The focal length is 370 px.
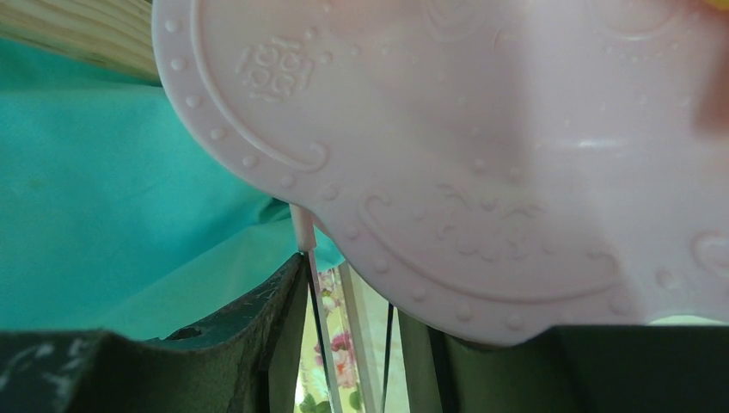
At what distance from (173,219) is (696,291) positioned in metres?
0.240

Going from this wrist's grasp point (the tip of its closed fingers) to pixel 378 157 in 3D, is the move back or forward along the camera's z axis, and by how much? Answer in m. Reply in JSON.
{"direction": "back", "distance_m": 0.065}

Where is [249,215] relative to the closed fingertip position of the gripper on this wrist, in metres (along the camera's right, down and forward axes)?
(-0.073, -0.016, 0.100)

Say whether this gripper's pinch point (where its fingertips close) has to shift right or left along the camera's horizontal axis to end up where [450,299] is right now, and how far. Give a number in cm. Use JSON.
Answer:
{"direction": "right", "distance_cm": 2.0}

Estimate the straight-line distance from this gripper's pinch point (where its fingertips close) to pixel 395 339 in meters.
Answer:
0.164

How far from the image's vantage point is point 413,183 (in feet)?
0.265

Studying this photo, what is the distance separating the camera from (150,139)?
0.220m

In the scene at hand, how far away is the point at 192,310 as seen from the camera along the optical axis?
0.660ft

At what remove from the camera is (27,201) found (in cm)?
18.0

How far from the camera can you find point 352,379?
29.7 cm

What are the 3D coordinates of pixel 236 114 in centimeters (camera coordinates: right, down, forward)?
(-2.9, -2.1, 8.3)

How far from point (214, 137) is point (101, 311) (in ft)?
0.536

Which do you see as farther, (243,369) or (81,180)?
(81,180)

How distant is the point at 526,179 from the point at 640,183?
0.92 inches

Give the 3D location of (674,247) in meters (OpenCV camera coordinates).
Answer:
(0.058, 0.007, 0.069)

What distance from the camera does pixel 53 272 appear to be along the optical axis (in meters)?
0.181

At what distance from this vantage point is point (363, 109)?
0.089 meters

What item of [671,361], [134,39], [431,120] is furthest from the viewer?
[134,39]

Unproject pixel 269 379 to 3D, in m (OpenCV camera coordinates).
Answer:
(-0.020, 0.036, 0.078)

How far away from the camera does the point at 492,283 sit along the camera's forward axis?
69 mm

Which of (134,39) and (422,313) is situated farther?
(134,39)

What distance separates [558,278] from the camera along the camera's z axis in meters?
0.068

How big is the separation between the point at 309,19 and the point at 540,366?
0.091 metres

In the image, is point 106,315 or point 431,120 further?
point 106,315

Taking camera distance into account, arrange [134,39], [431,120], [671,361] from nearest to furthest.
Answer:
[671,361]
[431,120]
[134,39]

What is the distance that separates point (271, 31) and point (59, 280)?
176 mm

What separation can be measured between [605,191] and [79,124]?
24.3cm
